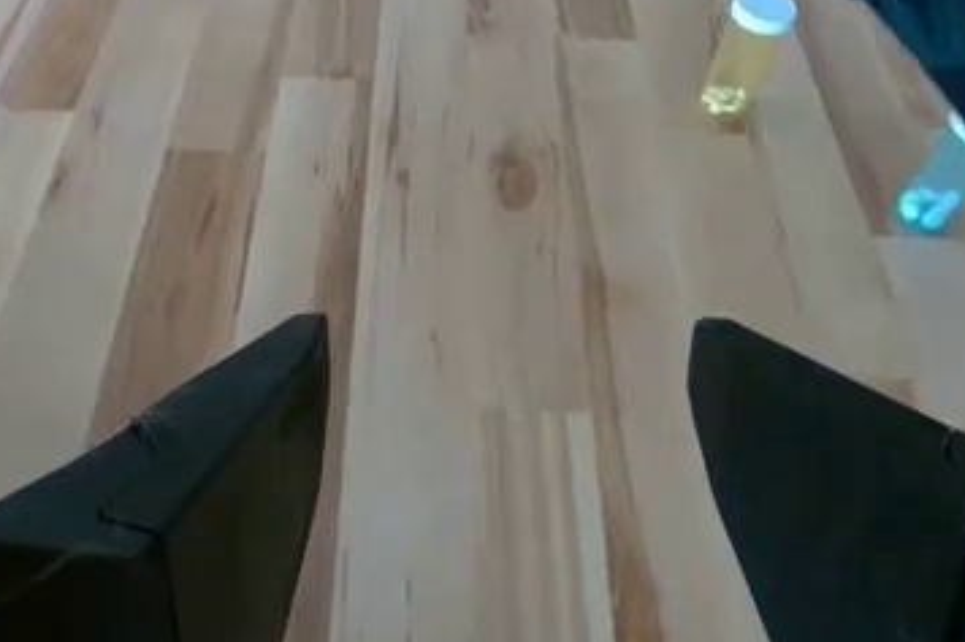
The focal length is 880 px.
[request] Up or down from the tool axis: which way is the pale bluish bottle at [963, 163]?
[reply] down
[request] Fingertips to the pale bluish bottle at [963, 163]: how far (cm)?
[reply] 31.8
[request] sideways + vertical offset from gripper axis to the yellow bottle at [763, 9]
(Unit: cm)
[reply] right: 12.5, up: 0.7
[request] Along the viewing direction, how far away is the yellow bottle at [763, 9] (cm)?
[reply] 37.9
